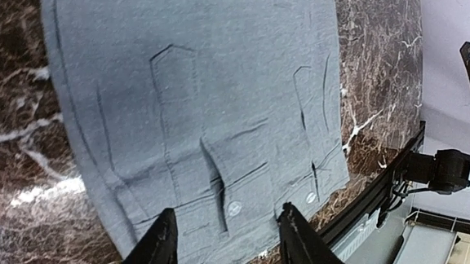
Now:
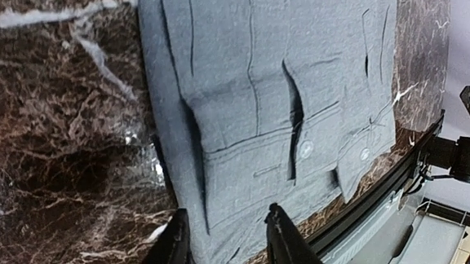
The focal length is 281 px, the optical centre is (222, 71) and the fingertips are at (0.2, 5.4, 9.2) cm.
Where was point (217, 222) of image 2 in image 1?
out of view
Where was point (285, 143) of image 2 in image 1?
[209, 207]
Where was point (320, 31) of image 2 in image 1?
[238, 107]
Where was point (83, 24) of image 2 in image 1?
[27, 140]
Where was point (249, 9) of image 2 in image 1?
[158, 107]
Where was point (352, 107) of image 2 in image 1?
[287, 162]
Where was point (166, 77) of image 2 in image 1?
[93, 173]
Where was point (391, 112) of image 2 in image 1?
[342, 152]
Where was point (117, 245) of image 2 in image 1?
out of view
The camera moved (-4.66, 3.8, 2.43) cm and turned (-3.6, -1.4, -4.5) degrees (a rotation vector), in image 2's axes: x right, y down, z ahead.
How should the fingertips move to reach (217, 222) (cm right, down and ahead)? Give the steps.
Match in image 1: out of view, so can't triangulate
Estimated depth ≈ 13.3 cm
Right of the camera ≈ -0.3 cm
Down from the camera ≈ 8.0 cm
From the fingertips = (right, down, depth) - fingertips = (-0.3, 8.0, 13.3) - (0.2, 5.4, 9.2) = (-0.5, 2.6, 4.1) cm
Would the fingertips close on that exact spot? no
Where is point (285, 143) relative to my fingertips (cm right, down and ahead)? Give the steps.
Match in image 1: (209, 207)
Lens distortion: large, but it mostly cancels out here
Corrected for the turn = (209, 207) rotated by (3.6, 1.4, 4.5) degrees = (206, 185)
Parallax in x = 206 - 285 = -79 px
Pixels from centre = 206 - 222 = -16 px
Depth = (focal length * move right - pixels from centre * move ahead) / parallax = (281 * (-4.66) - (-16) * 2.43) / (-79) = (-1309.46 - (-38.88)) / (-79) = -1270.58 / (-79) = 16.1 cm
Right of the camera ≈ 3.7 cm
Down from the camera ≈ 4.3 cm
From the fingertips = (right, down, depth) - fingertips = (3.7, 4.3, 16.1) - (0.2, 5.4, 9.2) = (3.5, -1.1, 6.9) cm
Would the fingertips close on that exact spot? no
